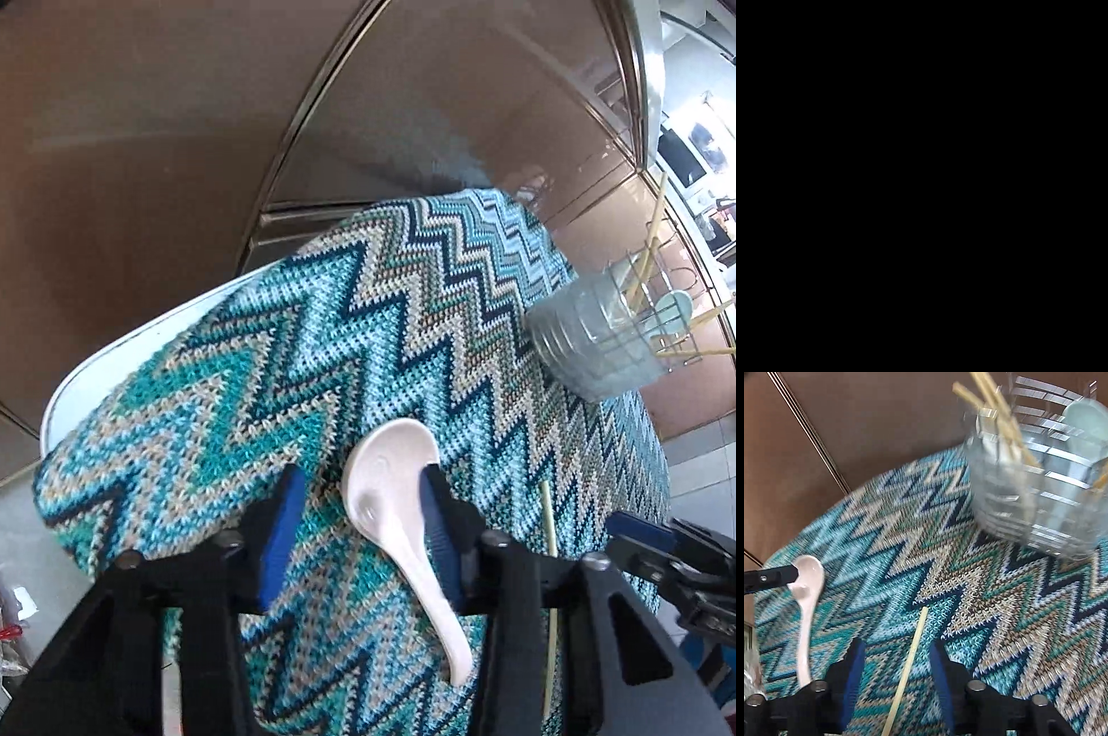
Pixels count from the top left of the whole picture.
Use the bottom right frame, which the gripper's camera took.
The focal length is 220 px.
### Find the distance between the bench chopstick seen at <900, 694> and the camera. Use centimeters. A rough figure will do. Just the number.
14

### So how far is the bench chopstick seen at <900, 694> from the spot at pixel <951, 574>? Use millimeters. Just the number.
113

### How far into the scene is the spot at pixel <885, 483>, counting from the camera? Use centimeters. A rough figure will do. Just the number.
30

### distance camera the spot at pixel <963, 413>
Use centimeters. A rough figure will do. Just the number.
32

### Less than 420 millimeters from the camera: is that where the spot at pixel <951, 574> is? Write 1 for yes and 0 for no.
1

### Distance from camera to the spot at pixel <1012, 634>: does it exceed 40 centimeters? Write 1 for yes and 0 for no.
0

